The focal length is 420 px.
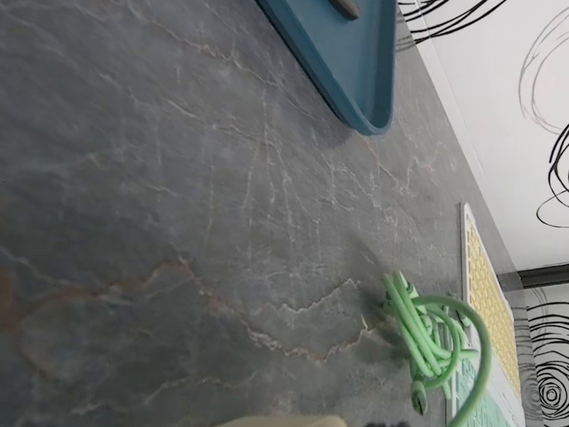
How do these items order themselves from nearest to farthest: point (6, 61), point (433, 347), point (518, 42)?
point (6, 61) → point (433, 347) → point (518, 42)

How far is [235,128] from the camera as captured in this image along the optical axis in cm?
14.0

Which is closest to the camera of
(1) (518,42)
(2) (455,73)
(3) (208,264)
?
(3) (208,264)

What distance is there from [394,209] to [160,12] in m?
0.163

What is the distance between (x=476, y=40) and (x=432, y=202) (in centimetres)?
20.1

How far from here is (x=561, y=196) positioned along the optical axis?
588 millimetres

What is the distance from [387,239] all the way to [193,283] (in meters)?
0.137

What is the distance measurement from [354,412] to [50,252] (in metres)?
0.123

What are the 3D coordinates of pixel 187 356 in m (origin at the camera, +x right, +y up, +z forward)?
(-0.021, -0.032, 0.111)

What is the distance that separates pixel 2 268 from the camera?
0.280 feet

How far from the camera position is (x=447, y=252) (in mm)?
332

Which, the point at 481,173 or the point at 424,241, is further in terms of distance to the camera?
the point at 481,173

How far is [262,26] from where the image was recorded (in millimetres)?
163

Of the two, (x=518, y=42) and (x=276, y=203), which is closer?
(x=276, y=203)

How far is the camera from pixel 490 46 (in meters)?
0.406

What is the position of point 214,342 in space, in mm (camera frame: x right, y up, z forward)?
(-17, -31, 119)

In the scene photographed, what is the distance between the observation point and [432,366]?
0.609 feet

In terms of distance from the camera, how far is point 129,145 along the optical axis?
0.109 metres

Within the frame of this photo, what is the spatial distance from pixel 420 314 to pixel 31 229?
16.6 cm

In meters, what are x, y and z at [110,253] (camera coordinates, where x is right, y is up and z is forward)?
(-0.035, -0.008, 0.101)

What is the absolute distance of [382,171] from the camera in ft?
0.792

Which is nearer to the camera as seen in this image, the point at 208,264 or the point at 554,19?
the point at 208,264
